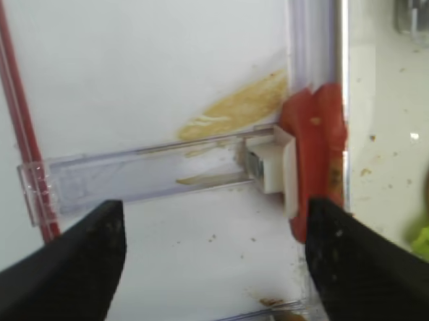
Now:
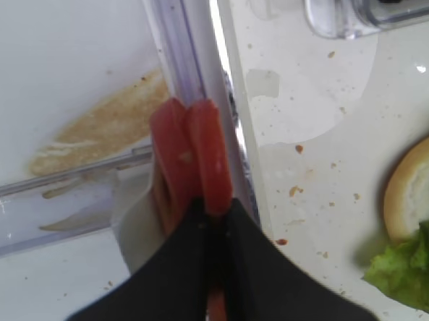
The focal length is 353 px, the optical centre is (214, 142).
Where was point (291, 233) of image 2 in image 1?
[359, 208]
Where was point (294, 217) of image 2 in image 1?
[362, 193]
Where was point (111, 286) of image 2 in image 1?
[215, 238]
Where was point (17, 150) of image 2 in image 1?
[175, 118]
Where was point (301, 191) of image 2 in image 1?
[369, 172]
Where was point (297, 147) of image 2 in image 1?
[371, 136]
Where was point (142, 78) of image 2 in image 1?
[271, 74]
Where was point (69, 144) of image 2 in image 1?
[211, 117]
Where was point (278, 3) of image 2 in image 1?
[371, 31]
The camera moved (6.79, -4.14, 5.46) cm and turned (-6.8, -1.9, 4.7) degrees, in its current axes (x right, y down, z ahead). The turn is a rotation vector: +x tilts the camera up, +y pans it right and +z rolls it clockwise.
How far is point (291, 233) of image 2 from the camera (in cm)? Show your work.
Same point in image 1: (359, 208)
Lens distortion: small
Corrected for the turn = (359, 208) rotated by (6.8, 1.9, -4.7) degrees = (374, 154)
Shift in x = 374 - 291 = 83 px
Pixels from centre = 374 - 214 = 160 px
Depth = (focal length · move right - pixels from centre · move ahead) / shift = (353 · 6.79 - 160 · 5.46) / 83 = (2396.87 - 873.6) / 83 = 1523.27 / 83 = 18.4 cm
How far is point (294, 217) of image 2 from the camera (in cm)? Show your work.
Same point in image 1: (362, 193)
Lens distortion: small
Corrected for the turn = (362, 193) rotated by (6.8, 1.9, -4.7) degrees = (377, 138)
Shift in x = 377 - 294 = 83 px
Pixels from centre = 377 - 214 = 163 px
Depth = (focal length · move right - pixels from centre · move ahead) / shift = (353 · 6.79 - 163 · 5.46) / 83 = (2396.87 - 889.98) / 83 = 1506.89 / 83 = 18.2 cm
